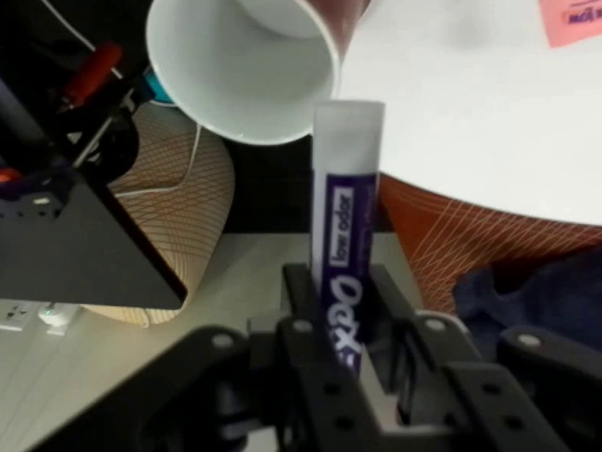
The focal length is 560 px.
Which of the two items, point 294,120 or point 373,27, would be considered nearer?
point 294,120

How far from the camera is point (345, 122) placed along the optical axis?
149 mm

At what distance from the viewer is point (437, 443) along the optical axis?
0.315 ft

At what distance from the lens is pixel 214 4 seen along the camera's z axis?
0.990ft

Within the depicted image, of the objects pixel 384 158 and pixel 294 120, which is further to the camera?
pixel 384 158

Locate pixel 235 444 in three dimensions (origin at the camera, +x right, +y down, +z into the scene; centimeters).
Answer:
(-1.4, 4.8, 12.2)

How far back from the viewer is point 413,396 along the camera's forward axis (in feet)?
0.425

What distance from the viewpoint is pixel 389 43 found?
33.3 centimetres

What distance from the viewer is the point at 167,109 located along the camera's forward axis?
1401 millimetres

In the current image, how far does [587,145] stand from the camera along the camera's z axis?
35.9 cm

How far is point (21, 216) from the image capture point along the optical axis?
46.3 cm

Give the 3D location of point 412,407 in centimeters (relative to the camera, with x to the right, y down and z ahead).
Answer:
(2.5, 4.1, 13.0)

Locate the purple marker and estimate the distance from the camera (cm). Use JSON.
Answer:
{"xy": [346, 214], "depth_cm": 15.4}

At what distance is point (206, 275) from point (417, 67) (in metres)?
1.345

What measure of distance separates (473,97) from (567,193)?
0.326 feet

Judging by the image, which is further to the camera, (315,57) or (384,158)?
(384,158)

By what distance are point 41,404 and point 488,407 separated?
1.562 meters
